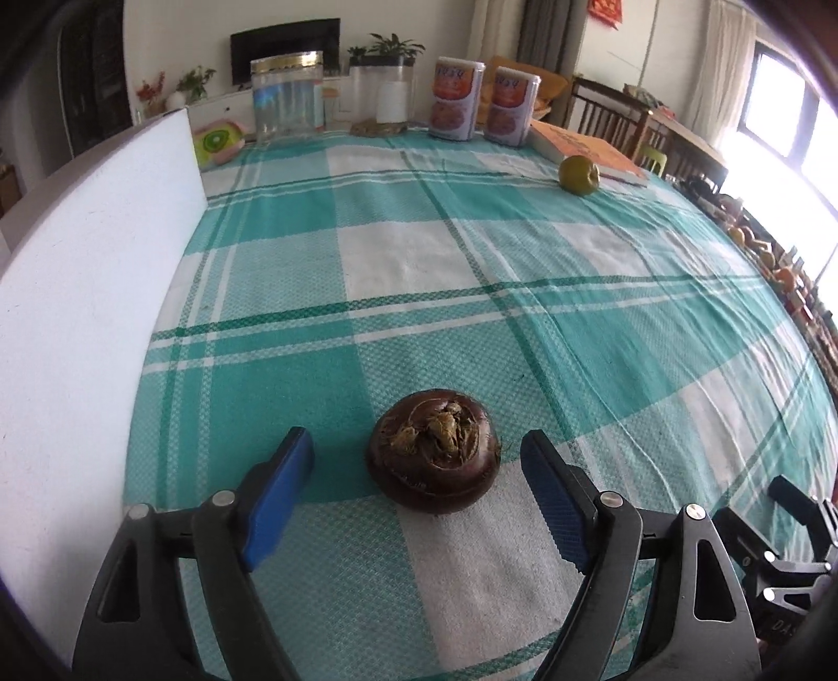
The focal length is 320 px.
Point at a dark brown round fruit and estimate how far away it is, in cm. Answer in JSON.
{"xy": [433, 453], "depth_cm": 9.5}
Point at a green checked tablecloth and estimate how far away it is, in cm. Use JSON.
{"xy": [472, 273], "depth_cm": 19.0}
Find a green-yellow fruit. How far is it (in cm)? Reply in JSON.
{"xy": [577, 174], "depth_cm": 28.1}
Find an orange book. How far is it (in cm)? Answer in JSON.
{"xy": [587, 150], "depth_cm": 38.2}
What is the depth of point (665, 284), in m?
0.220
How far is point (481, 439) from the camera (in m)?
0.100
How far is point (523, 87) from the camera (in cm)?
30.9
